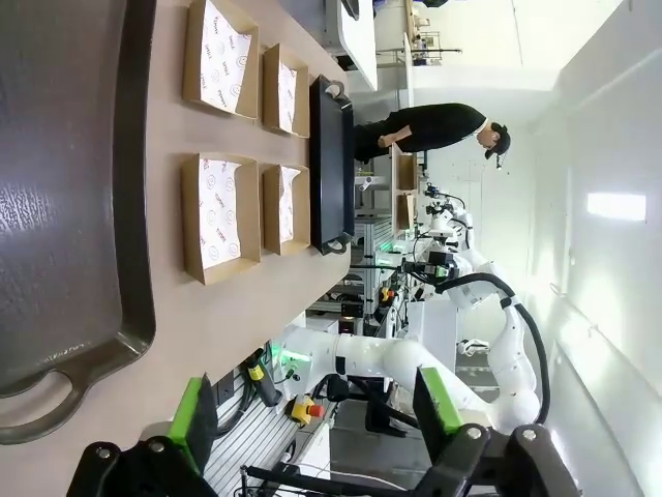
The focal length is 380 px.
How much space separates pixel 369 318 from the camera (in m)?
2.665

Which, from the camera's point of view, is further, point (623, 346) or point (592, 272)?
point (592, 272)

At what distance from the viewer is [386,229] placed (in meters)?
2.901

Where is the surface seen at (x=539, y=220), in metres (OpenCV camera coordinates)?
(2.683, -0.446, 4.155)

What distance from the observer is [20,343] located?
0.202 meters

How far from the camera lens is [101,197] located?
11.09 inches

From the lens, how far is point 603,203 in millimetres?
2528

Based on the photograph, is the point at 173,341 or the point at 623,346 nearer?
the point at 173,341

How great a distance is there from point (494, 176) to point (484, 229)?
0.682 m

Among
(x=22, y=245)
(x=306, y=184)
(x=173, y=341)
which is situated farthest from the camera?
(x=306, y=184)

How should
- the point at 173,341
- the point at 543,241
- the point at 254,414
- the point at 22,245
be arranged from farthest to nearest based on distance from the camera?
the point at 543,241, the point at 254,414, the point at 173,341, the point at 22,245

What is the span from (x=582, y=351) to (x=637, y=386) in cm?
105.6

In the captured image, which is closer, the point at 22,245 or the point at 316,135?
the point at 22,245

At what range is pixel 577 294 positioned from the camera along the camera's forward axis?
10.022ft

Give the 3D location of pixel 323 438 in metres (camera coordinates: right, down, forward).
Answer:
(-0.005, 0.648, 1.224)

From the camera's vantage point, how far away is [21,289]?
20.7cm

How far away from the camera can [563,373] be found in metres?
3.284

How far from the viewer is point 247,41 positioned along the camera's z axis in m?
0.479

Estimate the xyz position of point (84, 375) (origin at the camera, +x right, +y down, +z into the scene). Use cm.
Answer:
(-19.3, 9.6, 24.7)

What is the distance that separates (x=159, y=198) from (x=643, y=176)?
284.7 cm

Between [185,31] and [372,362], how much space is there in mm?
857

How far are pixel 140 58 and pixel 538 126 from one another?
480.0 centimetres

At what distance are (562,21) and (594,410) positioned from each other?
13.101 feet
